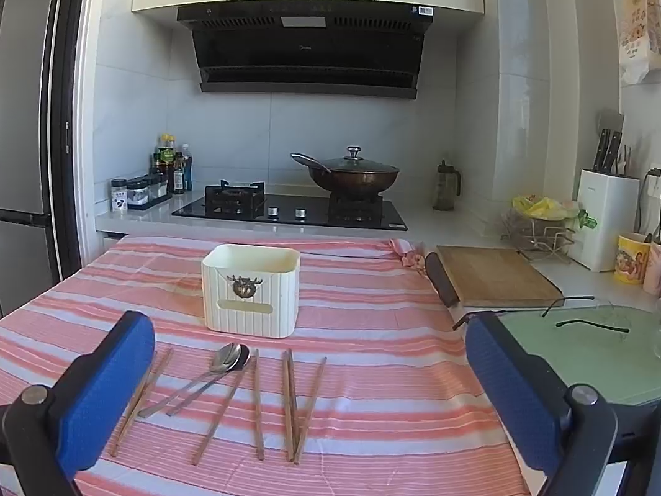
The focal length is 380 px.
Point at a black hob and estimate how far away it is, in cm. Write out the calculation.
Position in the image: (247, 203)
Edge pixels: (202, 198), (399, 215)
Size in pixels = sqrt((399 - 202)**2 + (215 - 198)**2) = 198 px
Actual size ~ 70.1 cm
Distance = focal length * actual size / size in pixels = 380 * 70.1 / 198 = 134.5 cm
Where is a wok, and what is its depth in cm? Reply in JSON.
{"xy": [354, 178], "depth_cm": 121.1}
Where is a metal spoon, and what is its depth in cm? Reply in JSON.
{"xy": [223, 360], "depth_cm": 53.3}
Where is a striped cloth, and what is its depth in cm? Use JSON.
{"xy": [406, 481], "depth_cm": 32.2}
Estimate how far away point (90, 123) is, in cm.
106.2
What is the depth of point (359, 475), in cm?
33.8
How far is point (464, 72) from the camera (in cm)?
136.8
